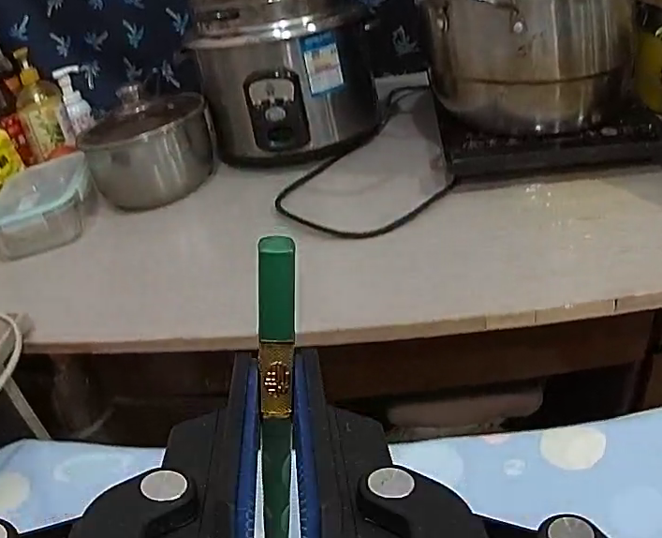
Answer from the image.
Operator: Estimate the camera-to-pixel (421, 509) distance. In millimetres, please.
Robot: approximately 69 mm
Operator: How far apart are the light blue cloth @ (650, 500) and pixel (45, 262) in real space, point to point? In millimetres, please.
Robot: approximately 695 mm
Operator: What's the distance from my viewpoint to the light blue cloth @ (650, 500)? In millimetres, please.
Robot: approximately 322 mm
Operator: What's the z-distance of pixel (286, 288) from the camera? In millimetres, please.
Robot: approximately 106 mm
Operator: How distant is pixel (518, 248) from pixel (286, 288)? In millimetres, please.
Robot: approximately 468 mm
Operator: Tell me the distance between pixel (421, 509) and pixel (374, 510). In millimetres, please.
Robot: approximately 6 mm
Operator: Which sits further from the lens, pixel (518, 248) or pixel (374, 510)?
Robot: pixel (518, 248)
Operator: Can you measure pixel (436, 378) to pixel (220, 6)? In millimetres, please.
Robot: approximately 515 mm
